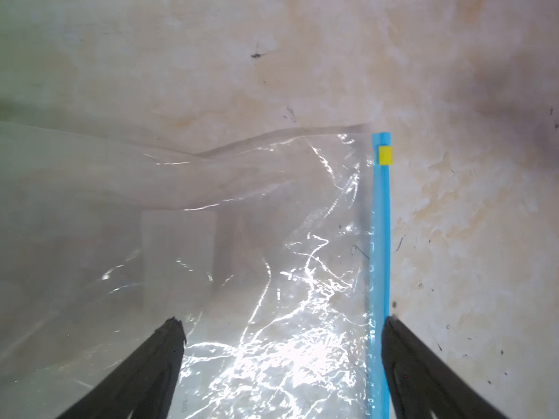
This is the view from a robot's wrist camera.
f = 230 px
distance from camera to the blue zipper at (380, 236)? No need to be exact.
20 cm
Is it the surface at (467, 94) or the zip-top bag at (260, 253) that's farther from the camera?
The surface at (467, 94)
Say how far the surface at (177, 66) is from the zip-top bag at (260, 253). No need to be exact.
16 cm
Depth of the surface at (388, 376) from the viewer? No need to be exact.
9 cm
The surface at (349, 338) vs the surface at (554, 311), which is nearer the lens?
The surface at (349, 338)
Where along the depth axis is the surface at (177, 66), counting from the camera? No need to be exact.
19 cm
